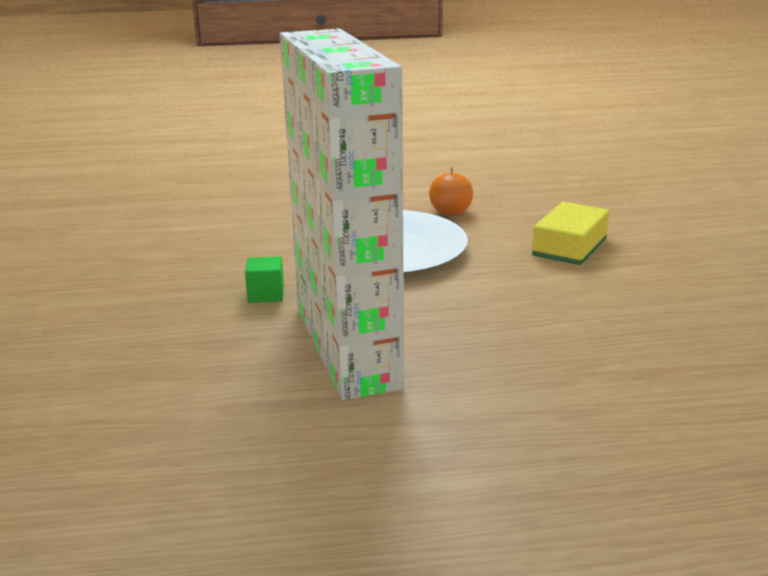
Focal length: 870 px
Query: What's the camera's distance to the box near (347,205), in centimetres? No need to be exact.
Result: Approximately 71 centimetres
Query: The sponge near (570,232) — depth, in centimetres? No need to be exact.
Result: Approximately 104 centimetres
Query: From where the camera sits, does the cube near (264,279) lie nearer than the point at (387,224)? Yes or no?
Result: No
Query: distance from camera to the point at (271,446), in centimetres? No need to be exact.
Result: Approximately 73 centimetres
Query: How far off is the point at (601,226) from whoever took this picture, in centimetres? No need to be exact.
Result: Approximately 108 centimetres
